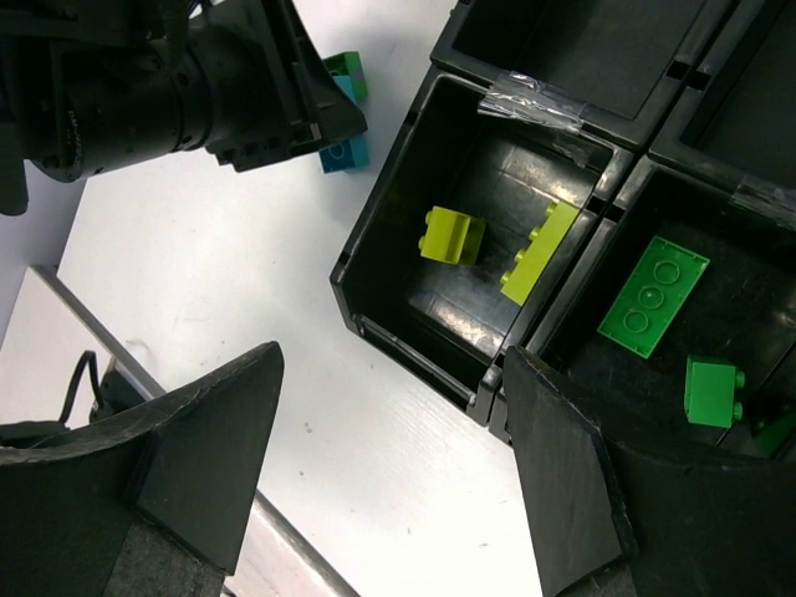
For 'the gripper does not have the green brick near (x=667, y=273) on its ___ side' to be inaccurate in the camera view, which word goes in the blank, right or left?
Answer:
right
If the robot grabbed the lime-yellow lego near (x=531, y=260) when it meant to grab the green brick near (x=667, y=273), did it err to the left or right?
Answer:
left
